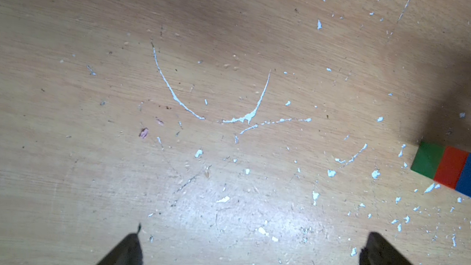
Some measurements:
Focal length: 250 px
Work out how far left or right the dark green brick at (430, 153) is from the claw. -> 7.2 inches to the right
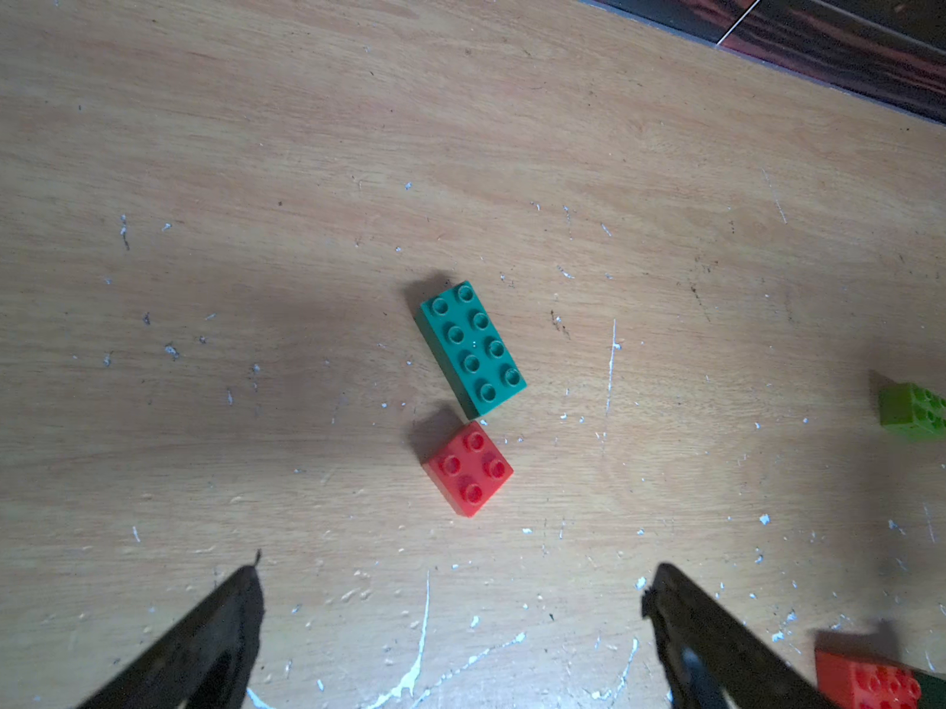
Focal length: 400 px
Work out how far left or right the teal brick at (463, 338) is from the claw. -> 0.4 inches to the right
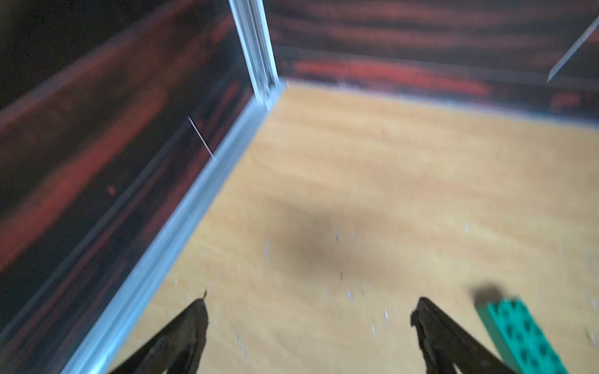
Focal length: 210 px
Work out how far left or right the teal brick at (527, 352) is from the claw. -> 7.1 inches to the right
